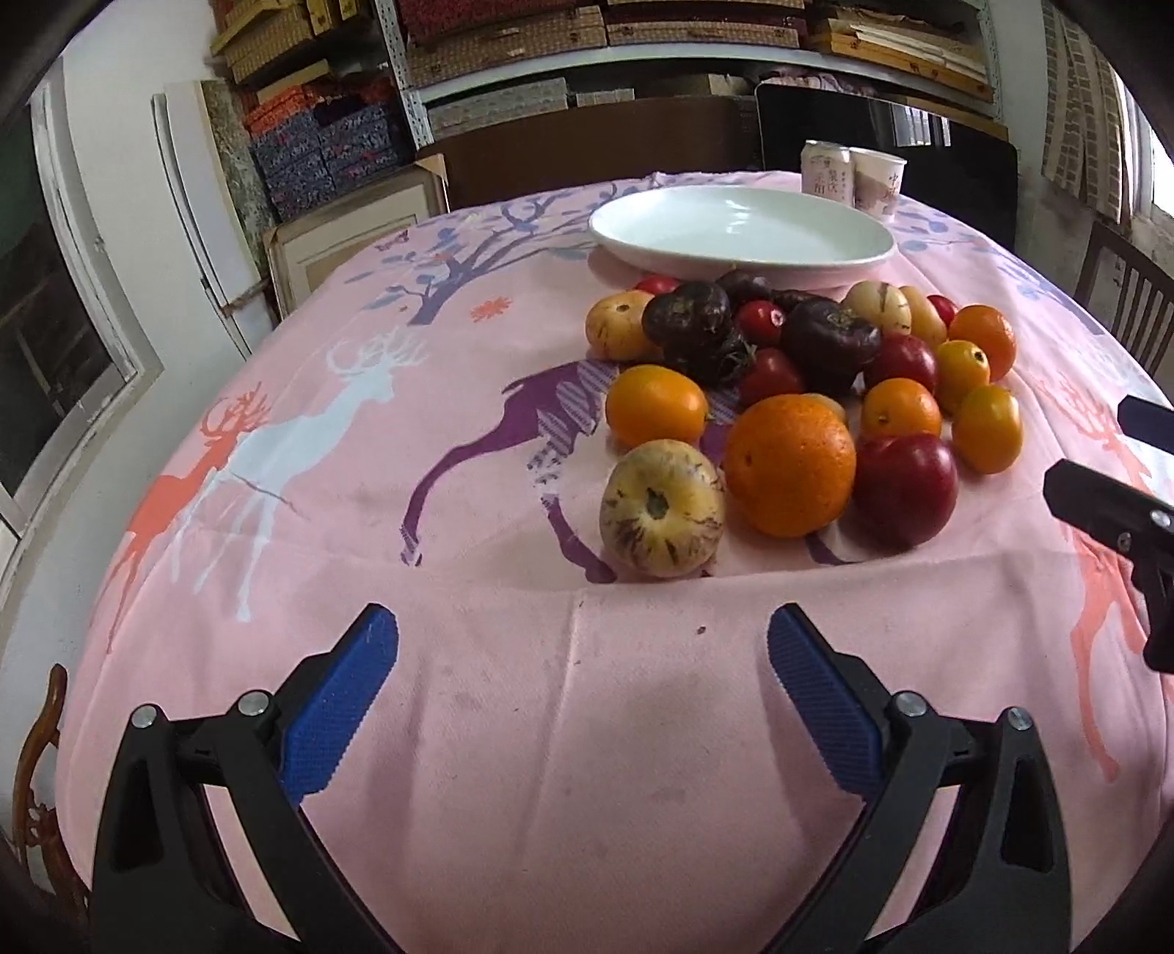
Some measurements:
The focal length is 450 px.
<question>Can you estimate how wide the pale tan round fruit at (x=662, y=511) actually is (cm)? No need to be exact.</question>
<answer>4 centimetres</answer>
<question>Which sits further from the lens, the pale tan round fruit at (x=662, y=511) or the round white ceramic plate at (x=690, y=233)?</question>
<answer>the round white ceramic plate</answer>
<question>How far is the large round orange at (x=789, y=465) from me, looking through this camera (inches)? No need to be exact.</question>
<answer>5 inches</answer>
